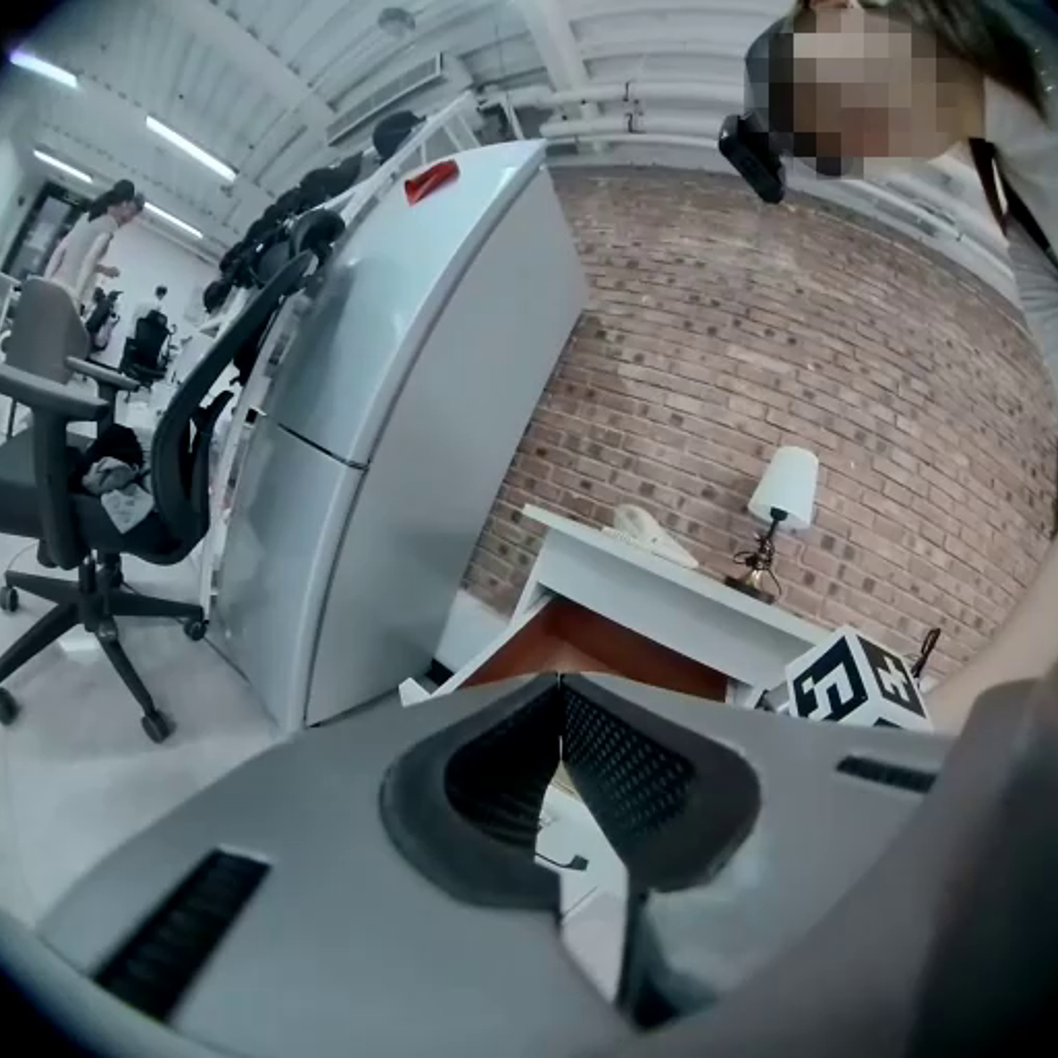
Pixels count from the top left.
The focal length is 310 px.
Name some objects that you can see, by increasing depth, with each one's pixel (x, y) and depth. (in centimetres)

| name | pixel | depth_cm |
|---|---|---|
| white desk with drawer | [751, 641] | 30.1 |
| white table | [740, 637] | 30.6 |
| white refrigerator | [395, 414] | 52.4 |
| white table lamp | [784, 496] | 62.6 |
| white telephone | [635, 525] | 67.9 |

